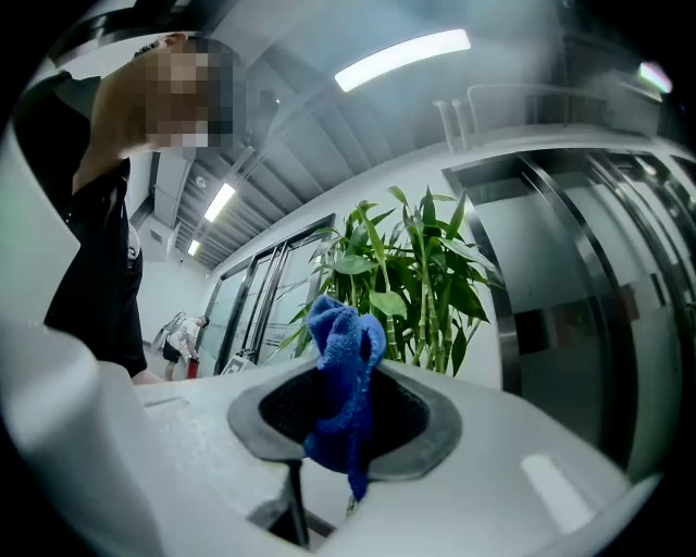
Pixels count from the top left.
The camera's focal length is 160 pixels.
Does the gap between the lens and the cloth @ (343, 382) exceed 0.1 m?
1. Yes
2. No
2.
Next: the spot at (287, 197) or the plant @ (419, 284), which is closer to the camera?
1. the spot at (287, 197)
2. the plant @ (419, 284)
2.
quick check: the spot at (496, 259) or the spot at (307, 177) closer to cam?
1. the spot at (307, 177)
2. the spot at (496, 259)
2.
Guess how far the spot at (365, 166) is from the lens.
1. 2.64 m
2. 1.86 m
2.
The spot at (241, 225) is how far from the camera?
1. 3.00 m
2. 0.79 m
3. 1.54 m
1.
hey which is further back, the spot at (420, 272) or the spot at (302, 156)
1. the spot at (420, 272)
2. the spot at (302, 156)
2.
